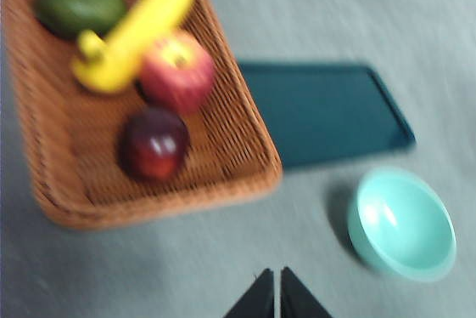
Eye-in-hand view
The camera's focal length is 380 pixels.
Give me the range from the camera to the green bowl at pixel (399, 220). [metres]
0.464 metres.
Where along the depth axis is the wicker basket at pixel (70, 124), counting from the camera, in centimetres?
35.3 centimetres.
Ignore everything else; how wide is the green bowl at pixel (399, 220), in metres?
0.123 metres.
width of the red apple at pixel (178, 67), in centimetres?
6.7 centimetres.
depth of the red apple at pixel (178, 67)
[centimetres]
35.7 centimetres.
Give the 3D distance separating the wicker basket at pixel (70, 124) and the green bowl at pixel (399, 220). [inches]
14.4 inches.
